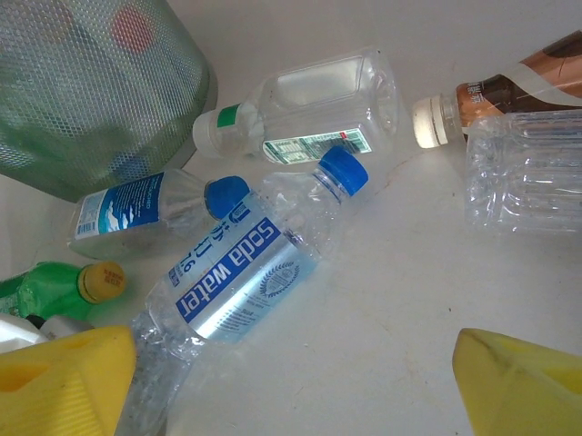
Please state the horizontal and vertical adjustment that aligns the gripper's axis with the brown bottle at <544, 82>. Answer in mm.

The in-plane displacement from the gripper axis to the brown bottle at <544, 82> amounts to 131 millimeters right and 53 millimeters up.

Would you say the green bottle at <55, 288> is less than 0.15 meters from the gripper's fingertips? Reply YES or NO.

NO

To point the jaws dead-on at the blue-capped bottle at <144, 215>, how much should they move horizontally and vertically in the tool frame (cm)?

It's 10.8 centimeters left and 4.2 centimeters down in the gripper's frame.

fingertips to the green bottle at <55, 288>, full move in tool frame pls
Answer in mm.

Measured from the fingertips in the gripper frame, the green bottle at <55, 288> lies 184 millimeters left, 100 millimeters down and 150 millimeters forward.

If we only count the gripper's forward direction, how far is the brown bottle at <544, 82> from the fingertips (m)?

Roughly 0.130 meters ahead of the tips.

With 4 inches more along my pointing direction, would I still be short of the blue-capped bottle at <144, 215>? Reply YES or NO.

YES

